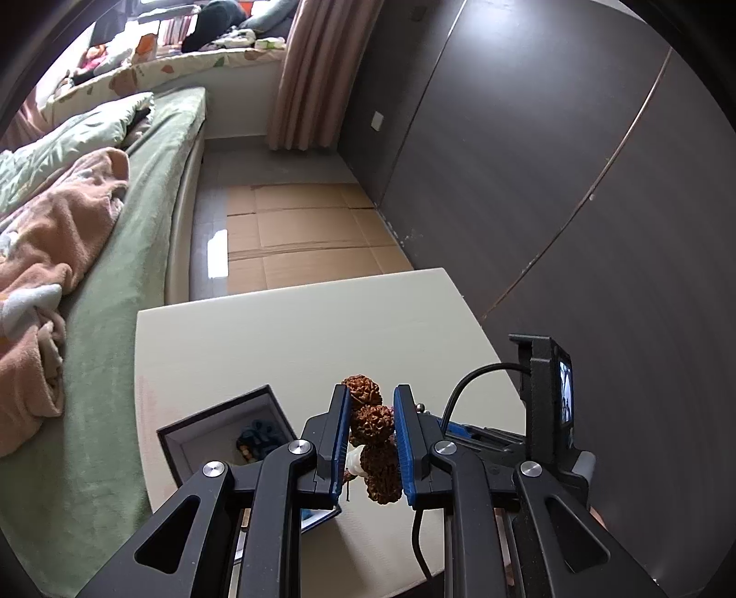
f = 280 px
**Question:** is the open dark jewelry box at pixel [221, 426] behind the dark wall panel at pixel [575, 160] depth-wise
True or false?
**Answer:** false

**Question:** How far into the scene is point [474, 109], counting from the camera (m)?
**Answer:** 0.640m

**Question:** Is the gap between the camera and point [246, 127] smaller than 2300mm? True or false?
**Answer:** true

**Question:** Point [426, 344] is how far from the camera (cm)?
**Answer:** 34.3cm

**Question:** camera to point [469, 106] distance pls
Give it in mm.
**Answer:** 650mm

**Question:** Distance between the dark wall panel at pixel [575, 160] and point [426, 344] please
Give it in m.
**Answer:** 0.561m

